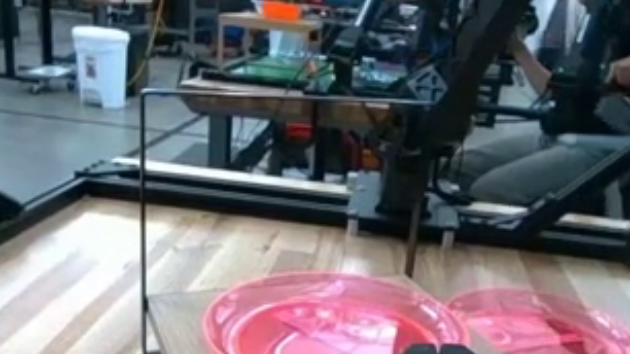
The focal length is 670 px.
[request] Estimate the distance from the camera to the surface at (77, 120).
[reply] 467.4 centimeters.
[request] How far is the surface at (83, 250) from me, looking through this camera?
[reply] 65.9 centimeters.
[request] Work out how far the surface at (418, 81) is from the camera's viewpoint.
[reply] 72.7 centimeters.
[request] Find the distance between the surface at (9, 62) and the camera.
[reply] 547.2 centimeters.
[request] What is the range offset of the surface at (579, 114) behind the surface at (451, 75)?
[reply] 151.6 centimeters.
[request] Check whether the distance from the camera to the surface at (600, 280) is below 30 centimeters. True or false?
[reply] False.
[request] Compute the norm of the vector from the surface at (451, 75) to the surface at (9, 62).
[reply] 542.7 centimeters.
